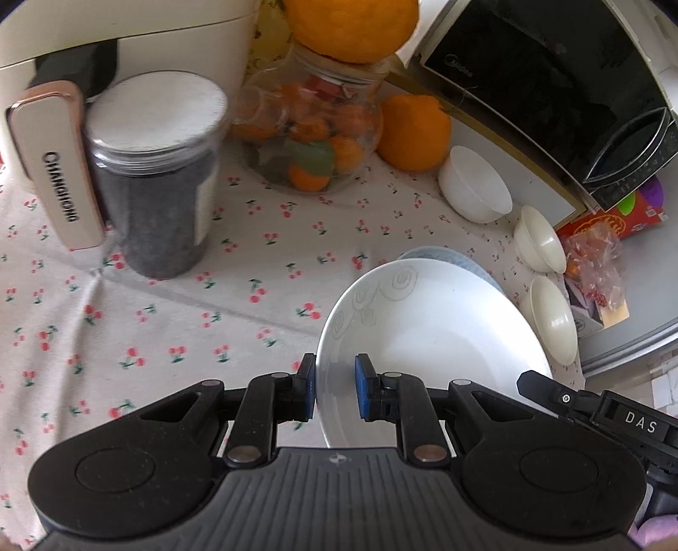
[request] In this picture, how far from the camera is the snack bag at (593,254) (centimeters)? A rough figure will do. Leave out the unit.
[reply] 58
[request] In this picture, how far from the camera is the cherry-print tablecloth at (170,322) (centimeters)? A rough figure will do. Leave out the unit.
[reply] 19
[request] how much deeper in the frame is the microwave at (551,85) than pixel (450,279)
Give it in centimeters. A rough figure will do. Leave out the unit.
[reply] 7
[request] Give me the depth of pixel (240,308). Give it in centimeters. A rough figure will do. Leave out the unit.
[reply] 21
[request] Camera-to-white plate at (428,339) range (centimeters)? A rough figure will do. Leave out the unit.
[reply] 19
